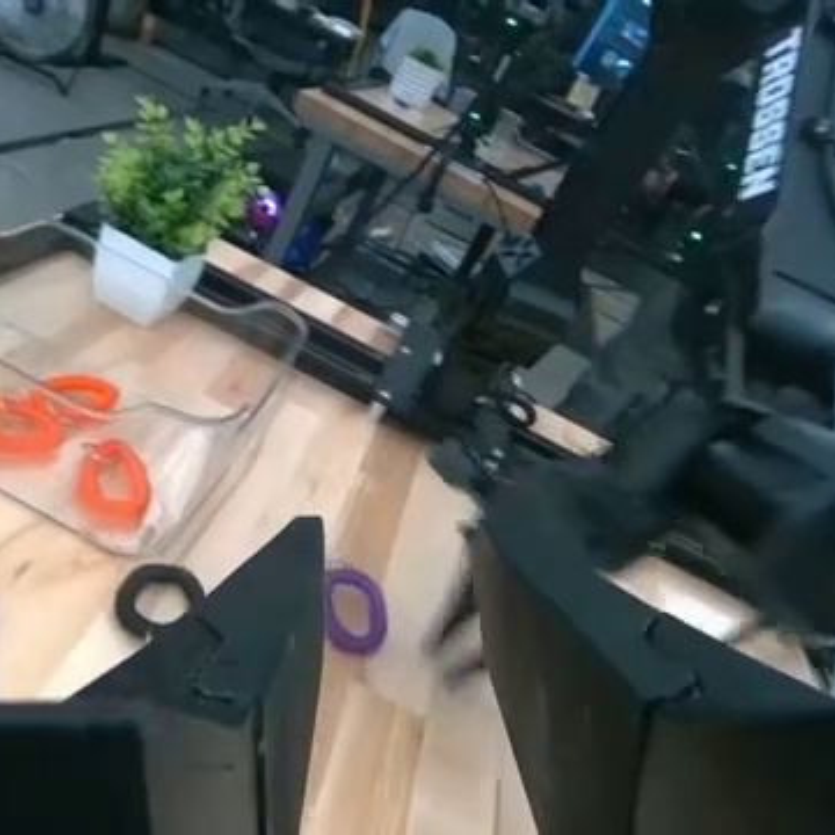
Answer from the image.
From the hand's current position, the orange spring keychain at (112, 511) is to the left.
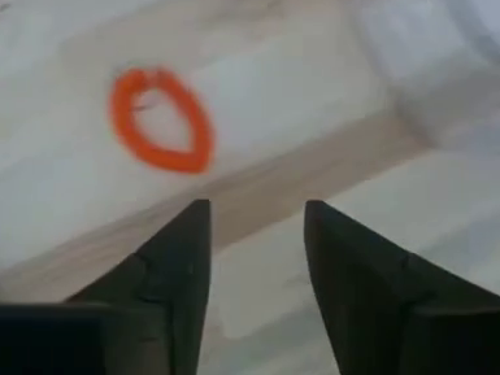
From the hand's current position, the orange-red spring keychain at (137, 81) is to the left.
